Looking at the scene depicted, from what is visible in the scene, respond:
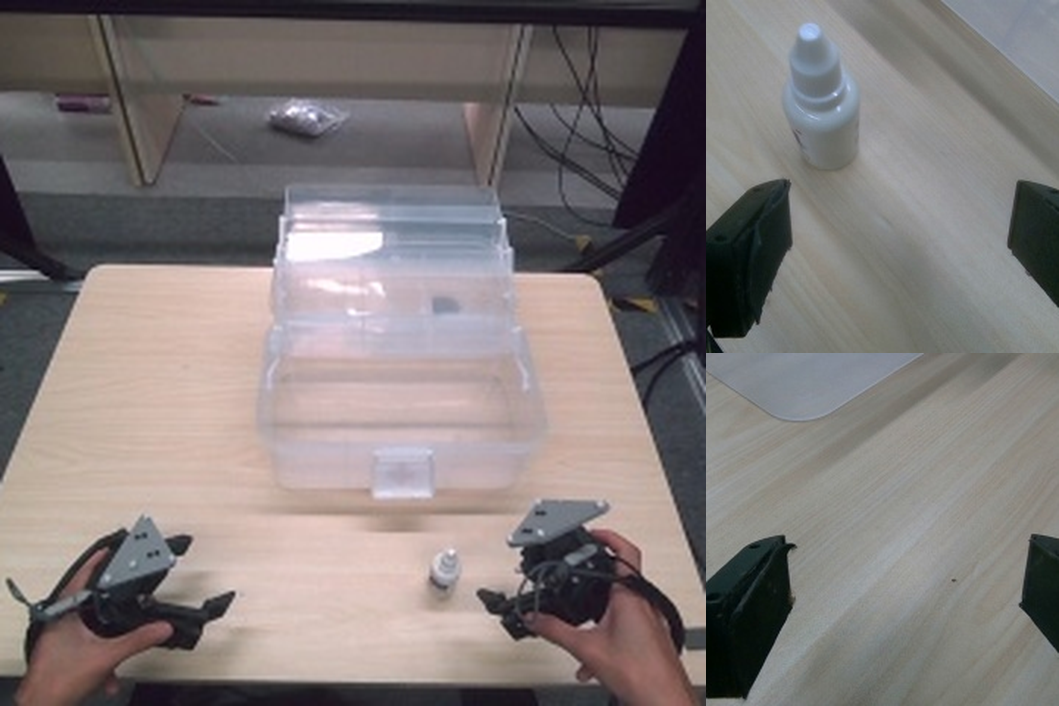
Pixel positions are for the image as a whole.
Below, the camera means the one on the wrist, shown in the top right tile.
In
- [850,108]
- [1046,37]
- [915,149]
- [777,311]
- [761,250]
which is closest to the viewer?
[761,250]

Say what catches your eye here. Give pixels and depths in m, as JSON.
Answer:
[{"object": "bottle", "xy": [823, 100], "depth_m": 0.112}]

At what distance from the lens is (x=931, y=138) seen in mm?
177

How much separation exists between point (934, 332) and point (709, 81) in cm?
17.8

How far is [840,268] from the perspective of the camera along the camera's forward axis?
0.506 ft

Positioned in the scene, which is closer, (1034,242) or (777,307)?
(1034,242)

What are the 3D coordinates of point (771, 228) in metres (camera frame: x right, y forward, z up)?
(-0.029, 0.081, -0.013)

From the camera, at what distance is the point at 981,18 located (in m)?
0.203

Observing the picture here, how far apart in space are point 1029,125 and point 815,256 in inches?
5.40

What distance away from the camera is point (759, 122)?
172mm

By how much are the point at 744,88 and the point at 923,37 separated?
0.110 metres

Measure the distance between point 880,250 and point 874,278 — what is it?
1.3cm

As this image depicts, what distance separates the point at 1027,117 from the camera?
186 millimetres

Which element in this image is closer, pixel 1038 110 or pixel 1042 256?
pixel 1042 256

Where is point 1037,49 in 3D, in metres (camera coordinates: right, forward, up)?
(0.096, 0.200, 0.079)

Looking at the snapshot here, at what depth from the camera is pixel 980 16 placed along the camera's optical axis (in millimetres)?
204

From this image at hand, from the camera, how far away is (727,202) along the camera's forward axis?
0.159 metres

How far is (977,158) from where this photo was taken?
0.577 feet
